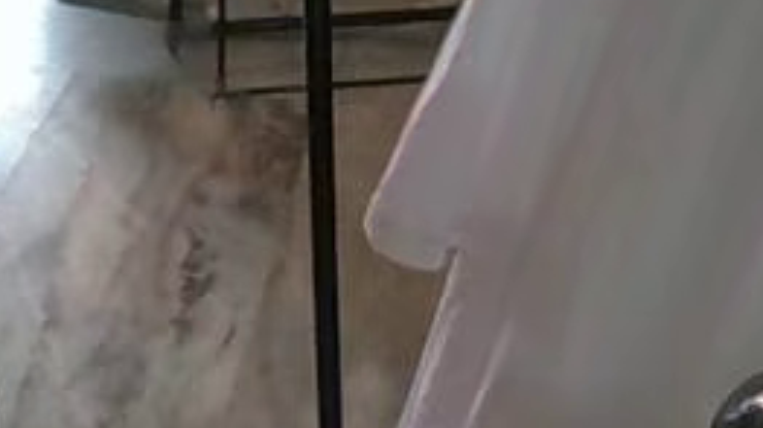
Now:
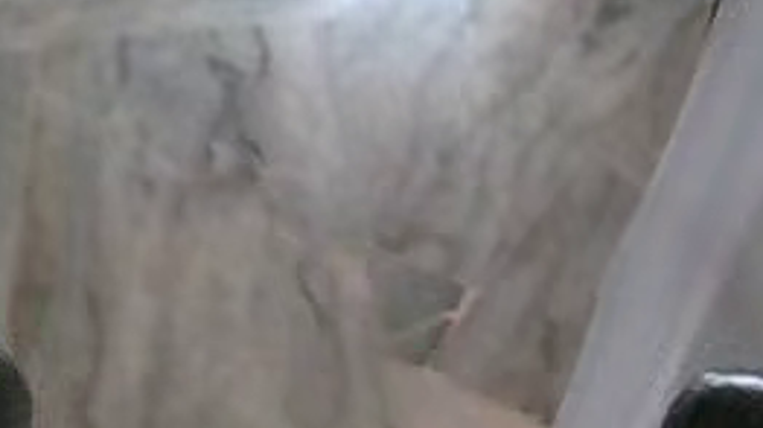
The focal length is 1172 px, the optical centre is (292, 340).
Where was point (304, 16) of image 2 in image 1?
out of view
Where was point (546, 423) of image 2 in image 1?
out of view
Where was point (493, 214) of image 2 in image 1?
out of view
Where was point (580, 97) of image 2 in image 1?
[192, 397]
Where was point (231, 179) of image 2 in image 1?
out of view
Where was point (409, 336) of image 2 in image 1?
out of view
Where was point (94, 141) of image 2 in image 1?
out of view
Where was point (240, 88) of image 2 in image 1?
out of view
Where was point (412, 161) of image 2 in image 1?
out of view
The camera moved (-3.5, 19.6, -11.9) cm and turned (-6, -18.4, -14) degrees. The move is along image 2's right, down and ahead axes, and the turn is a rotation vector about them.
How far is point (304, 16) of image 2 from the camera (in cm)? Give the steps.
In image 1: out of view, so can't triangulate
Depth by eye ≈ 121.4 cm
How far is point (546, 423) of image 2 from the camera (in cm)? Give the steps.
In image 1: out of view, so can't triangulate
Depth by eye ≈ 89.7 cm
